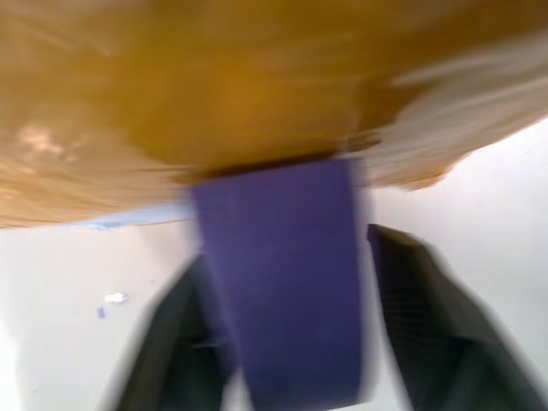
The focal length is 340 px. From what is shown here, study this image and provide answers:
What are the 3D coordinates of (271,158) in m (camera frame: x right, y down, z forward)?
(0.000, -0.009, 0.060)

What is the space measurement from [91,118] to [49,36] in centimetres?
1.9

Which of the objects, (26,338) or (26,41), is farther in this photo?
(26,338)

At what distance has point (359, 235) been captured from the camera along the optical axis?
62mm

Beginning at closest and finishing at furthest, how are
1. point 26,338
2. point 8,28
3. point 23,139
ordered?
point 8,28
point 23,139
point 26,338

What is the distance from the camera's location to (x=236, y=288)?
63 mm

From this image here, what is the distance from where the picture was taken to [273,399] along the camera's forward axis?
69 millimetres

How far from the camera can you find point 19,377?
192 millimetres

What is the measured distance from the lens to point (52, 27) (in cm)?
2.8

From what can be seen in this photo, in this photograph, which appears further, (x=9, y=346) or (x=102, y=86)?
(x=9, y=346)

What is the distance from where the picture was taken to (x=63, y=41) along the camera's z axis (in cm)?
3.0

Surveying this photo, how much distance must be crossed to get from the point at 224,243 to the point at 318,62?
0.04 metres

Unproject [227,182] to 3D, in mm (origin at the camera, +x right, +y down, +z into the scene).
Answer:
(-8, -4, 59)

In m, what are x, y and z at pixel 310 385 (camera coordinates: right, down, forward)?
(0.007, 0.037, 0.069)

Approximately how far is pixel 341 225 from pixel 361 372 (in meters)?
0.03

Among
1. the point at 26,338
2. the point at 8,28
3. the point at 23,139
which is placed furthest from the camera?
the point at 26,338

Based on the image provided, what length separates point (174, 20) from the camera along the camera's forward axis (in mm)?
29

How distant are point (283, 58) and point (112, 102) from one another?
0.92 inches

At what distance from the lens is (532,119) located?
6.9 cm

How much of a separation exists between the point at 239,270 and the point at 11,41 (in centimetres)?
4.5

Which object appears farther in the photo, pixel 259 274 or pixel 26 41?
pixel 259 274

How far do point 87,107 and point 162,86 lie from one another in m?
0.01

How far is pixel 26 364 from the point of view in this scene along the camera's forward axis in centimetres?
19.1
